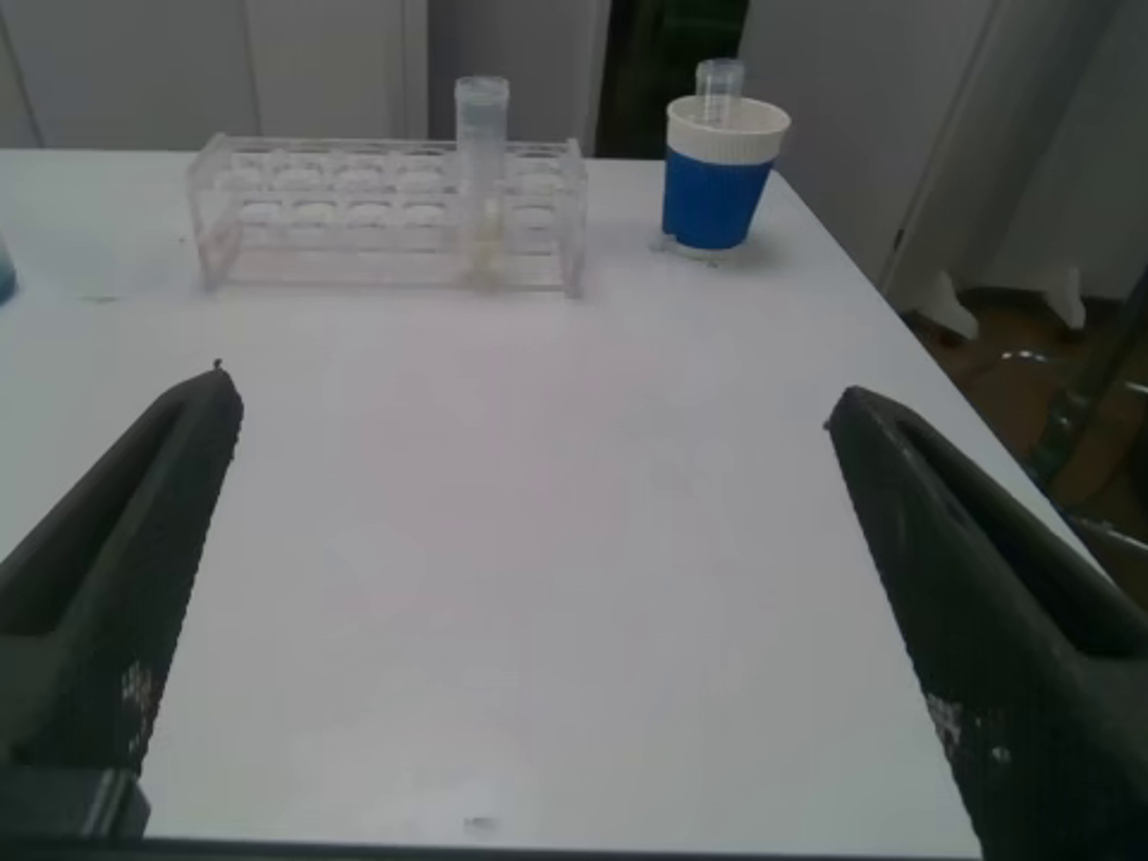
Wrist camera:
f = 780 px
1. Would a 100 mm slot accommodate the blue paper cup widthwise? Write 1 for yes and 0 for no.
1
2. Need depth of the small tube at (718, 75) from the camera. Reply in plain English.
The distance between the lens and the small tube at (718, 75) is 515 mm.
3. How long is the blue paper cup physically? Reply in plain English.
The length of the blue paper cup is about 91 mm.
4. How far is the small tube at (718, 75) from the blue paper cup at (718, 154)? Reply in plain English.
The distance of the small tube at (718, 75) from the blue paper cup at (718, 154) is about 70 mm.
